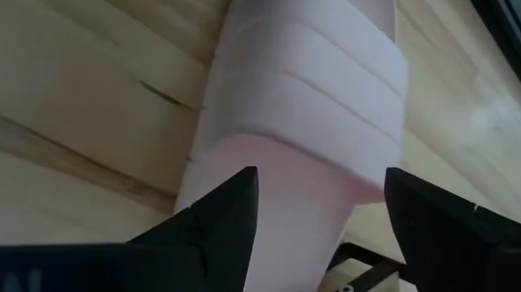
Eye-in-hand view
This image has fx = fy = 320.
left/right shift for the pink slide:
0.3 in to the left
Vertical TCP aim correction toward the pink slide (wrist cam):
up
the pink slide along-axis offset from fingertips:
0.6 in
